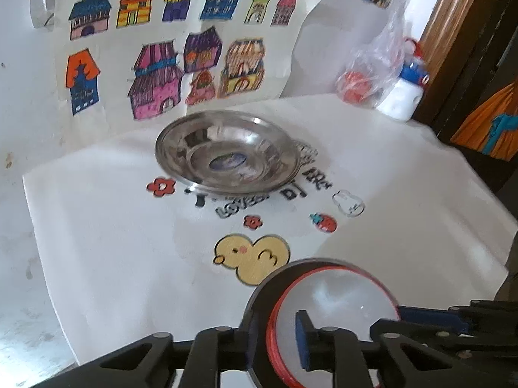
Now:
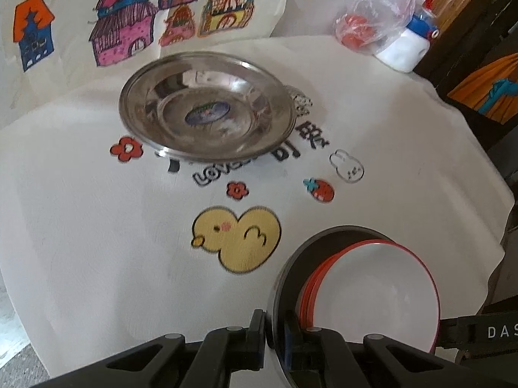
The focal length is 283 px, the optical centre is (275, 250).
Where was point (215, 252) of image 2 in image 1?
[234, 269]
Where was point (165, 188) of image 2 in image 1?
[193, 218]
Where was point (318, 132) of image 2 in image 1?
[323, 176]
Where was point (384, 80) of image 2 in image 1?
[383, 130]
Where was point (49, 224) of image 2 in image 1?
[92, 239]
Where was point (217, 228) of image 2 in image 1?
[235, 250]
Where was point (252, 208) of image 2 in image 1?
[265, 236]
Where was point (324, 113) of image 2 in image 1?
[328, 161]
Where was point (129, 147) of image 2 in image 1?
[162, 185]
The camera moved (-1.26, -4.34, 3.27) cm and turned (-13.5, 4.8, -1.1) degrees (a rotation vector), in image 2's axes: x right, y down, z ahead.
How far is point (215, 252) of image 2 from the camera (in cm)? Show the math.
In image 1: (234, 269)
Lens distortion: small
Corrected for the turn = (234, 269) rotated by (13.5, -4.8, 1.1) degrees = (209, 201)
Shift in y = 201 - 252 = -51 px
Pixels from centre = 201 - 250 = -49 px
Depth = (focal length * move down - pixels from centre * move ahead) / shift = (283 * (-4.34) - (-49) * 3.27) / (-51) = (-1228.22 - (-160.23)) / (-51) = -1067.99 / (-51) = 20.9 cm
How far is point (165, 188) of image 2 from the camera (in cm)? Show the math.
In image 1: (193, 218)
Lens distortion: too large to triangulate
Estimated depth ≈ 20.9 cm
